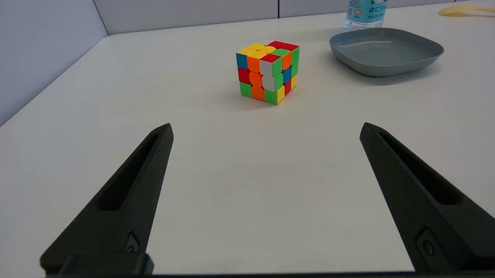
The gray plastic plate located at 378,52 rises 0.9 inches from the table.
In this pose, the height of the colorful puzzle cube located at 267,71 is 2.2 inches.
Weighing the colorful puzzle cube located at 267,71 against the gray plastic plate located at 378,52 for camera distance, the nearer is the colorful puzzle cube.
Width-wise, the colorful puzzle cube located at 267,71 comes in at 3.0 inches.
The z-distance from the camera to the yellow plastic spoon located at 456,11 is 20.4 inches.
